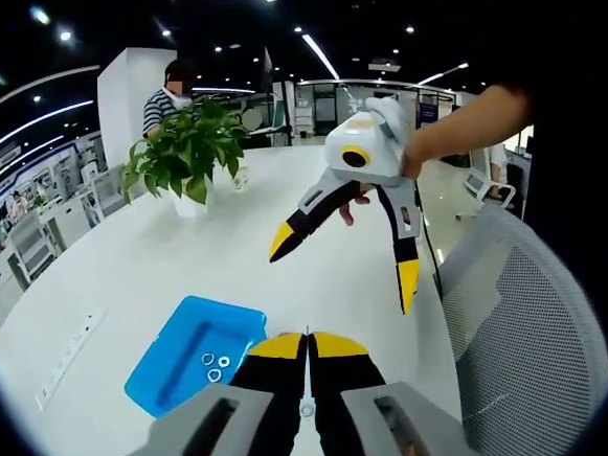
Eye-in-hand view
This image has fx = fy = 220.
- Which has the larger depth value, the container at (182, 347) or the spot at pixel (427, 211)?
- The spot at pixel (427, 211).
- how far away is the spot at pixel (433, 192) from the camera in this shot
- 2.693 meters.
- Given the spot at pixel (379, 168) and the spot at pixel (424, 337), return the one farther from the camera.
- The spot at pixel (424, 337).
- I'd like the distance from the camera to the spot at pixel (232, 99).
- 5.117 meters.
